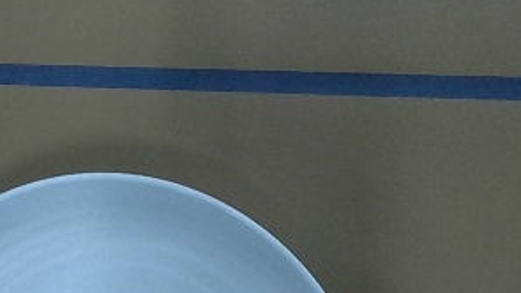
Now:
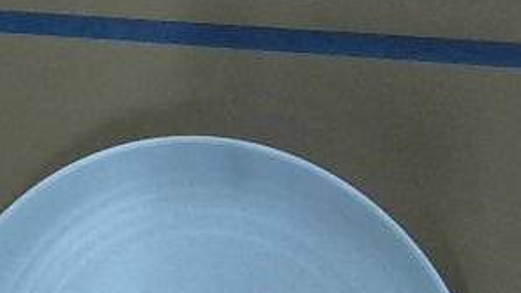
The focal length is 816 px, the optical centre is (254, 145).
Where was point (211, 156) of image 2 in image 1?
[114, 191]
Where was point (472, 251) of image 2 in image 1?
[363, 270]
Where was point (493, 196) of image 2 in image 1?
[380, 218]
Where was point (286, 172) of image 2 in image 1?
[185, 203]
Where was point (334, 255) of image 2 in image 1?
[234, 279]
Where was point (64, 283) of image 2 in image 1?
out of view
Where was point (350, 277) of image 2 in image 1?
out of view
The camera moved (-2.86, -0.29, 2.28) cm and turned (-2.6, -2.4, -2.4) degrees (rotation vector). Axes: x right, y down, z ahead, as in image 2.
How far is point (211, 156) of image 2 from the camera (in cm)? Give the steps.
Match in image 1: (114, 191)
Lens distortion: small
Without the rotation = (114, 191) rotated by (2.6, 2.4, 2.4) degrees = (148, 149)
Shift in x = 148 - 211 = -63 px
Pixels from centre = 148 - 254 = -106 px
Depth = (focal length · move right - pixels from centre · move ahead) / shift = (816 · (-2.86) - (-106) · 2.28) / (-63) = (-2333.76 - (-241.68)) / (-63) = -2092.08 / (-63) = 33.2 cm
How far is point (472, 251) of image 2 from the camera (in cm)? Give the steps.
Match in image 1: (363, 270)
Lens distortion: small
Without the rotation = (363, 270) rotated by (2.6, 2.4, 2.4) degrees = (393, 238)
Shift in x = 393 - 472 = -79 px
Pixels from centre = 393 - 254 = 139 px
Depth = (focal length · move right - pixels from centre · move ahead) / shift = (816 · (-2.86) - 139 · 2.28) / (-79) = (-2333.76 - 316.92) / (-79) = -2650.68 / (-79) = 33.6 cm
